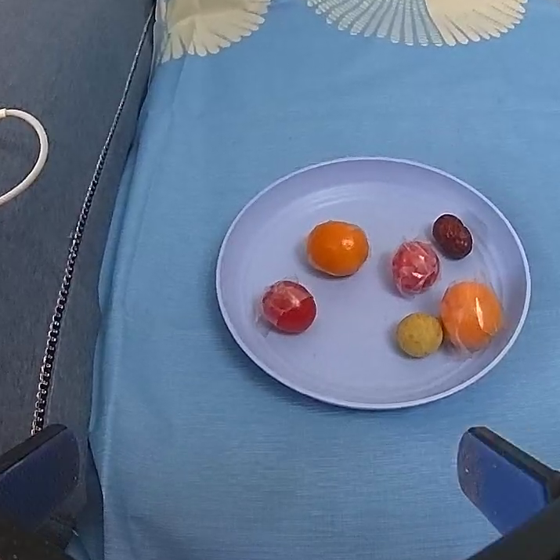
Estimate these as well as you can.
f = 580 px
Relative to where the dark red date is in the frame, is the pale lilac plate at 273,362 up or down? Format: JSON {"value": "down"}
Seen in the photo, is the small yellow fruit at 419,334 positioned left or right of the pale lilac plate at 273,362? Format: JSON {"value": "right"}
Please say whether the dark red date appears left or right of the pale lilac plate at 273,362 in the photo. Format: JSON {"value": "right"}
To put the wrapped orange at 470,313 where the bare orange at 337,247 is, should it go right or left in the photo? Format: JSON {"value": "left"}
